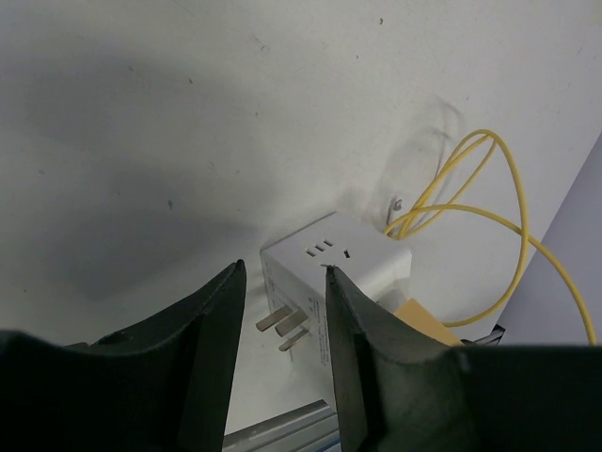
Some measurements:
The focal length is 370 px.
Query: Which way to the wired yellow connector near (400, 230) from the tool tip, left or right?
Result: right
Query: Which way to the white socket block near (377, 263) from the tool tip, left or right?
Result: right
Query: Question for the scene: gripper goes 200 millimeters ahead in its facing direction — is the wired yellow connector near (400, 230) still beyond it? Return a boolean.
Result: false
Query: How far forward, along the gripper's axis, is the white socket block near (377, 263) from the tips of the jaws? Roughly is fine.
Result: 1 inch
